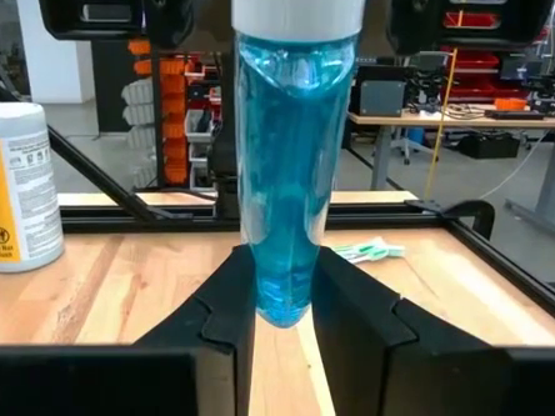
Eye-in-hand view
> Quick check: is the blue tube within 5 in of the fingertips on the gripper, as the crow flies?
yes
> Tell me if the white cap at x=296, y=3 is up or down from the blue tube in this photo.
up
